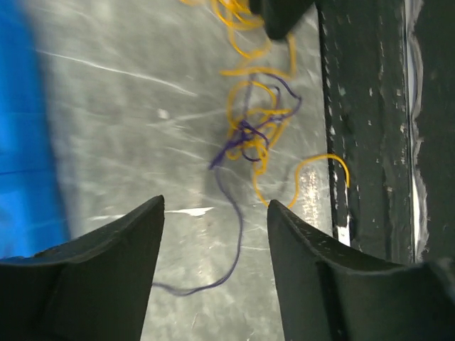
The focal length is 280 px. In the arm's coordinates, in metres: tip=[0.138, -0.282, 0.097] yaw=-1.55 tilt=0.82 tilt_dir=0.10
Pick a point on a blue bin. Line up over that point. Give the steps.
Blue bin: pixel (33, 225)
Where the gripper would land: (229, 186)
Error right in the image: about -0.140 m
Error up in the image: about -0.026 m
Image right, in the arm's axes = (cos(yaw), sin(yaw)) = (cos(-1.55), sin(-1.55)) = (0.021, -1.000)
Image up, in the arm's axes = (-sin(yaw), cos(yaw)) = (1.000, 0.021)
Move = error right * image right + error up * image up = -0.140 * (0.021, -1.000) + (-0.026) * (1.000, 0.021) = (-0.029, 0.139) m
Target = tip + move = (0.138, -0.282) + (-0.029, 0.139) = (0.109, -0.143) m
Length of the move = sqrt((-0.029)^2 + 0.139^2) = 0.142 m
Lined up to begin with (within 0.02 m)? 0.142 >= 0.02, so no
